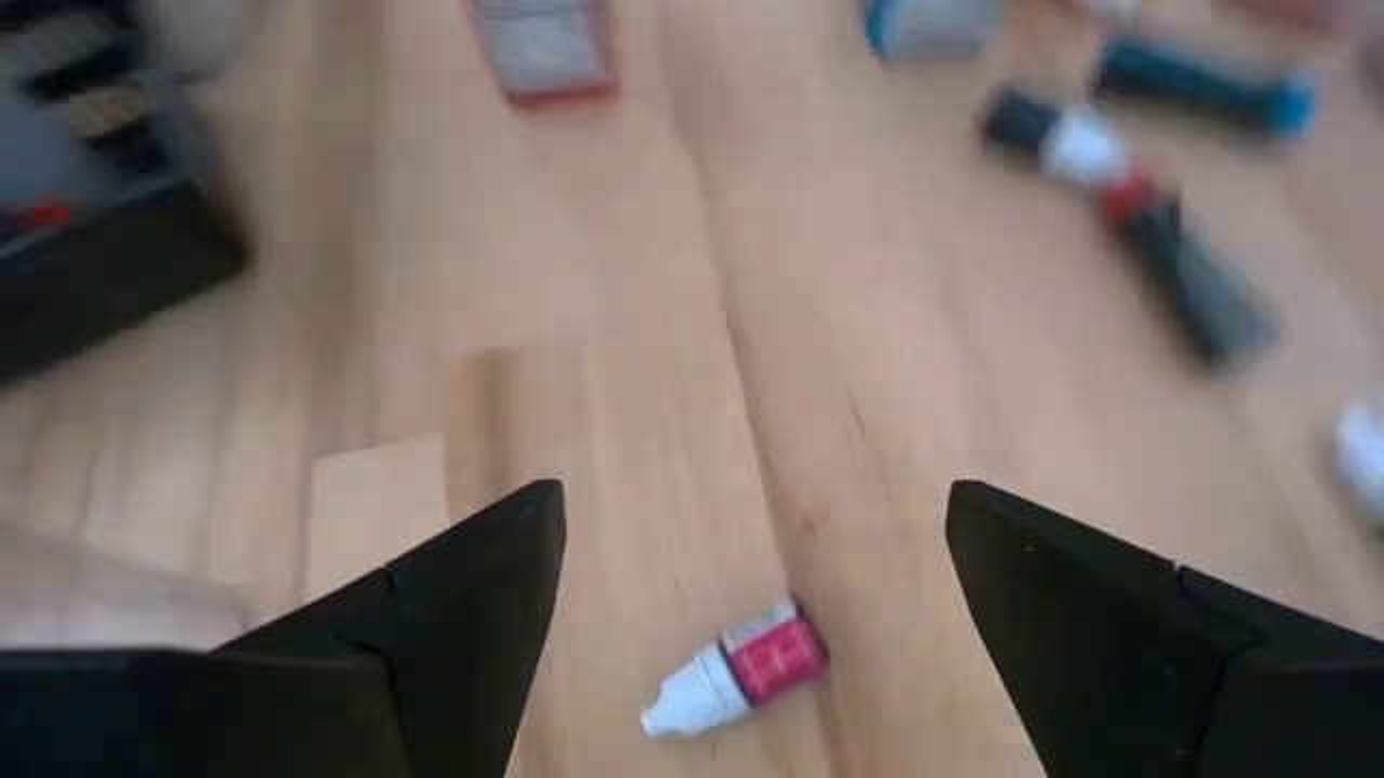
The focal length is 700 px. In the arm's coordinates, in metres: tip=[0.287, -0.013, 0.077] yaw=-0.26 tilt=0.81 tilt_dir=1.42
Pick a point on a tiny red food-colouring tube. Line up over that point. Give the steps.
Tiny red food-colouring tube: at (738, 664)
Going straight down, the gripper lands at: (771, 603)
Error right in the image: about -0.009 m
Error up in the image: about -0.015 m
Image right, in the arm's axes = (cos(yaw), sin(yaw)) = (cos(-0.26), sin(-0.26)) = (0.966, -0.257)
Image up, in the arm's axes = (-sin(yaw), cos(yaw)) = (0.257, 0.966)
Move = error right * image right + error up * image up = -0.009 * (0.966, -0.257) + (-0.015) * (0.257, 0.966) = (-0.013, -0.012) m
Goal = tip + move = (0.287, -0.013) + (-0.013, -0.012) = (0.274, -0.025) m
Distance to move = sqrt((-0.013)^2 + (-0.012)^2) = 0.018 m
Lined up before moving (within 0.02 m)? 0.018 < 0.02, so yes
